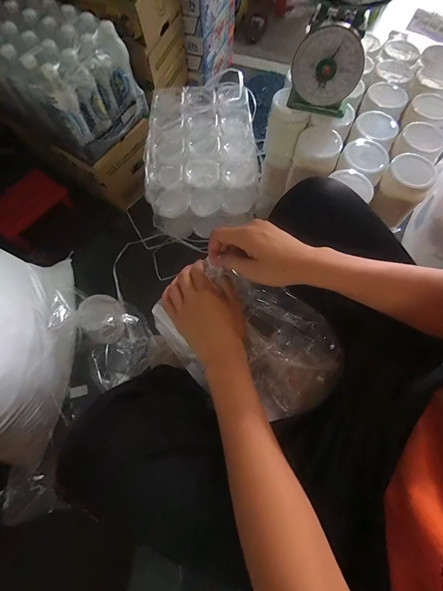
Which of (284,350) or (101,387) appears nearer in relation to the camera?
(284,350)

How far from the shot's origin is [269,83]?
1.22 metres

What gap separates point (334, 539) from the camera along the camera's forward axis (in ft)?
1.09

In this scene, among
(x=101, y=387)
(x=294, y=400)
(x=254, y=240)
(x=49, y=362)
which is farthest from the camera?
(x=101, y=387)

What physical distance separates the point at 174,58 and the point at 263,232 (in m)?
0.99

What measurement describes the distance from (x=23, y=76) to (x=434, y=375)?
105.0cm

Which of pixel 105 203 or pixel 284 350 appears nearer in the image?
pixel 284 350

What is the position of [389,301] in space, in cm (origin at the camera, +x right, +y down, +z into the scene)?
(20.4, 0.6, 33.8)

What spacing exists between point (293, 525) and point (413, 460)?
0.15m

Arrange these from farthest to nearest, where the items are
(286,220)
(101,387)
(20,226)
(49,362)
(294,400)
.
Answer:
(20,226) → (101,387) → (49,362) → (286,220) → (294,400)

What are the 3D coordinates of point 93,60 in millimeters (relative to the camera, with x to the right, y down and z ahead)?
(-307, -570, 658)

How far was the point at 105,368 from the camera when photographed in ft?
2.53

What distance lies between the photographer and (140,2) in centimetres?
71.2

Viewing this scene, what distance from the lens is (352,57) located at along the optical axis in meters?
0.50

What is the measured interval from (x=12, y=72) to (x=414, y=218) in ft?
3.43

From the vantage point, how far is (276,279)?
350 millimetres

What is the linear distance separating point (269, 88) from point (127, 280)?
1.06m

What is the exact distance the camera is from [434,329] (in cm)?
33.4

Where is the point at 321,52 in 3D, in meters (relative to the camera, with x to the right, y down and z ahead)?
(0.191, -0.463, 0.502)

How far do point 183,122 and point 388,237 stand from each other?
0.66 meters

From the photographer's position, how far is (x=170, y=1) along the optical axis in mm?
817

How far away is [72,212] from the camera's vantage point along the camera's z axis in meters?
1.08
